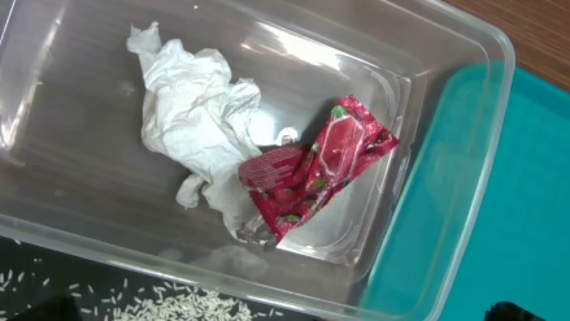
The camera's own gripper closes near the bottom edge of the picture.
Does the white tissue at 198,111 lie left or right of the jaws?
Hmm, left.
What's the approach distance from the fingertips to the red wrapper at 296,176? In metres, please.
About 0.190 m along the axis.
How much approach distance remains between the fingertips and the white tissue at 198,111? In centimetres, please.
18.0 cm more.
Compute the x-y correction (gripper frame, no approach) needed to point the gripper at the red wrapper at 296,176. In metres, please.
Shift 0.009 m right and 0.061 m down.
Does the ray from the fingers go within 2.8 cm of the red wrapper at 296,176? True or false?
false
